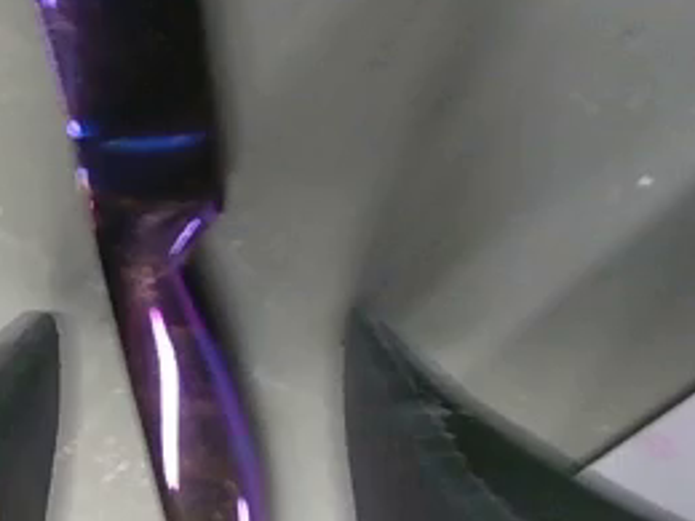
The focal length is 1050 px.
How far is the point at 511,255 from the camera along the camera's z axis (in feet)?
0.47

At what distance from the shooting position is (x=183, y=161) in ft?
0.43

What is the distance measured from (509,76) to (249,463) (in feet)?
0.25

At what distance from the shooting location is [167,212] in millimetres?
135

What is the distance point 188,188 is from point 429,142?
0.03 m

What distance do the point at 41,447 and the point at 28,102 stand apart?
0.141ft

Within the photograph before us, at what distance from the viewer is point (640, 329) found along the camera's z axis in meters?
0.15

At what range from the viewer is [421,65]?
12.5cm

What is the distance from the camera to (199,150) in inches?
5.14

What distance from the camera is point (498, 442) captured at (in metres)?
0.10

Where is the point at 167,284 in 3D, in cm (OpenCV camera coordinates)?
(-2.5, 0.3, 14.3)

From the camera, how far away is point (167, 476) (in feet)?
0.54

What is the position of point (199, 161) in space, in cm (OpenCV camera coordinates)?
(-1.9, -1.3, 13.1)

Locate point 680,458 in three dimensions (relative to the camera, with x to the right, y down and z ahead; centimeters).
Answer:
(4.5, 2.7, 15.2)

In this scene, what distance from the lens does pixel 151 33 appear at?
119 millimetres

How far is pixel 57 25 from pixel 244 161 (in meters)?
0.03

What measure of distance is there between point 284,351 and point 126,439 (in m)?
0.03

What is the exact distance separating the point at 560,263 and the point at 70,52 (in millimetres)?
69
